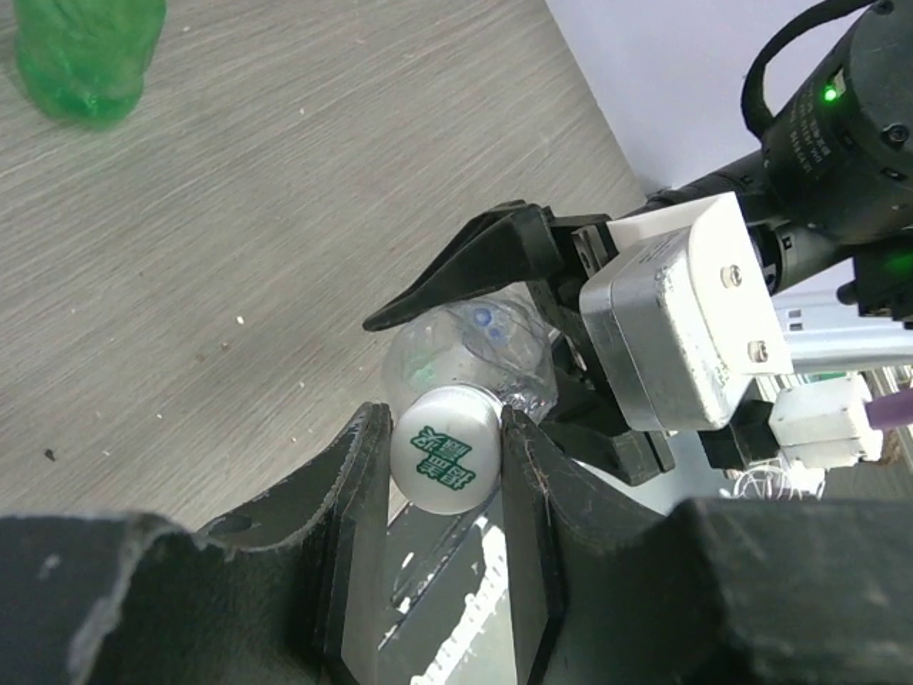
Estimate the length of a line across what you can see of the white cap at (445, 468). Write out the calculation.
Actual size ≈ 3.0 cm
Opposite edges: (444, 514), (447, 387)
Size in the image = sqrt((447 - 444)^2 + (514 - 387)^2) = 127 px
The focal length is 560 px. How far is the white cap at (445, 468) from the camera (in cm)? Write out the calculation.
Depth = focal length * actual size / size in the image = 560 * 3.0 / 127 = 13.2 cm
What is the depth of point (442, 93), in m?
0.525
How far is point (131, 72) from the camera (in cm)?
29.0
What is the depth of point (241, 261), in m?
0.389
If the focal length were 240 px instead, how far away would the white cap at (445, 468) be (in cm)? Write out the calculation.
Depth = focal length * actual size / size in the image = 240 * 3.0 / 127 = 5.7 cm
